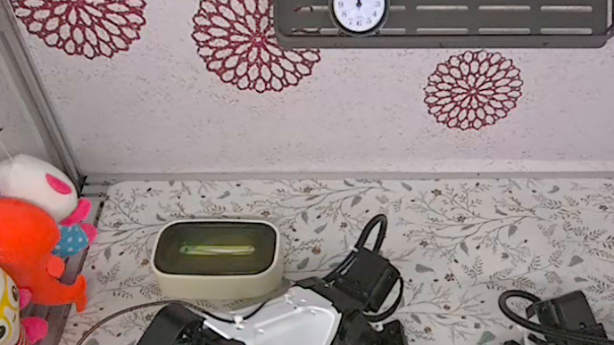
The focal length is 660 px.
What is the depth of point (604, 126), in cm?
121.0
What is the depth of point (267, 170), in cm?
126.3
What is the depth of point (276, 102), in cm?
115.6
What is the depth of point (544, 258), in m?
1.127
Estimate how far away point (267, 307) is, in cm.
65.8
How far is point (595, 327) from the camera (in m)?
0.780
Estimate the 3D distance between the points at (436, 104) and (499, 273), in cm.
31.8
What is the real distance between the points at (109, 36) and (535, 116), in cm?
73.1
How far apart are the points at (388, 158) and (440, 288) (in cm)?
30.4
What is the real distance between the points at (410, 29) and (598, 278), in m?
0.508
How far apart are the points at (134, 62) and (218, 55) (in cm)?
14.0
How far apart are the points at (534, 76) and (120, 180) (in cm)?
77.1
